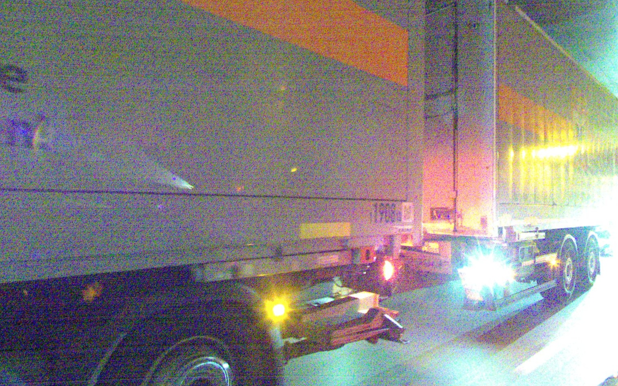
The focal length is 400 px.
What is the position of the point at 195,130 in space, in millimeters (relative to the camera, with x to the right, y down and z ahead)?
(-570, -302, 1941)

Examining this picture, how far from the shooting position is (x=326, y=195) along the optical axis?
2607 millimetres

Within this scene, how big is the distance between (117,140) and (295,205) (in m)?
1.11

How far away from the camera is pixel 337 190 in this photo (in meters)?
2.69

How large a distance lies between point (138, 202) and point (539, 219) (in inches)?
219

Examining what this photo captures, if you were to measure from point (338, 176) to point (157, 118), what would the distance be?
1.31 meters

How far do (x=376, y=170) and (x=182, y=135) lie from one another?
1.61m

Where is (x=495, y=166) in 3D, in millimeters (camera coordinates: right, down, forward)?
(2058, -282, 4595)

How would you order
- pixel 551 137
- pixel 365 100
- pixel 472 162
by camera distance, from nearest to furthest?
pixel 365 100 → pixel 472 162 → pixel 551 137

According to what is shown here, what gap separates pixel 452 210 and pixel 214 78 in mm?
3762

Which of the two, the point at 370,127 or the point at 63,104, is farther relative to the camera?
the point at 370,127

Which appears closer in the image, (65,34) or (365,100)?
(65,34)

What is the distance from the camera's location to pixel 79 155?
155 centimetres

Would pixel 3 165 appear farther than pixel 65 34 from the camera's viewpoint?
No

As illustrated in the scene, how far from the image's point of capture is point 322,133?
8.60 ft

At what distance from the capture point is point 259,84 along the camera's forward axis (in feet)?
7.37

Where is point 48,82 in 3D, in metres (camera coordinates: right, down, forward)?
(-1.02, -0.42, 1.48)

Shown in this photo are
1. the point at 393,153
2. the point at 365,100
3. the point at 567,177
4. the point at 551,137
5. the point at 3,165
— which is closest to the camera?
the point at 3,165

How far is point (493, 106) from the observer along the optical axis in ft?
15.3

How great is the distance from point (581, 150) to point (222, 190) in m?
7.22

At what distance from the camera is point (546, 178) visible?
5886 mm

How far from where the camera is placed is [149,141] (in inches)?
69.4

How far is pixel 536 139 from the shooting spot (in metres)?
5.49
